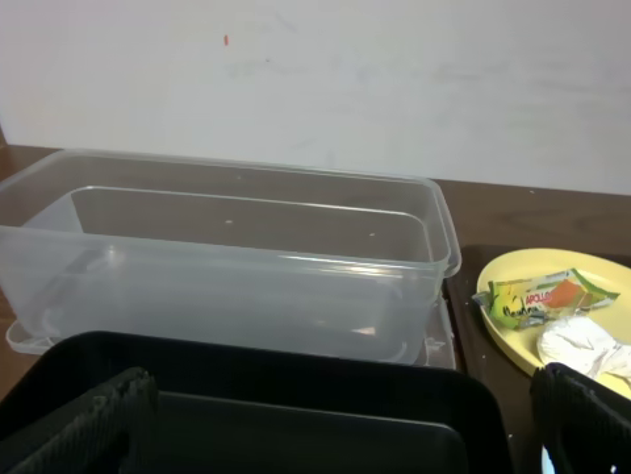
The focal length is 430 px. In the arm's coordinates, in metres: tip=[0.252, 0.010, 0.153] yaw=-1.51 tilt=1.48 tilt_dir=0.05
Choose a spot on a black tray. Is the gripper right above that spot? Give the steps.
Black tray: at (274, 408)
Spot straight below the gripper: below the picture
Offset right in the picture: about -0.030 m
Offset up in the picture: about 0.115 m
Picture right, in the arm's axes = (cos(yaw), sin(yaw)) = (cos(-1.51), sin(-1.51)) = (0.061, -0.998)
Picture up, in the arm's axes = (-sin(yaw), cos(yaw)) = (0.998, 0.061)
Move = offset right * picture right + offset up * picture up = -0.030 * (0.061, -0.998) + 0.115 * (0.998, 0.061) = (0.113, 0.037) m
Target = tip + move = (0.252, 0.010) + (0.113, 0.037) = (0.365, 0.047) m
Distance to move = sqrt(0.113^2 + 0.037^2) = 0.119 m
Lined up (within 0.02 m)? 0.119 >= 0.02, so no
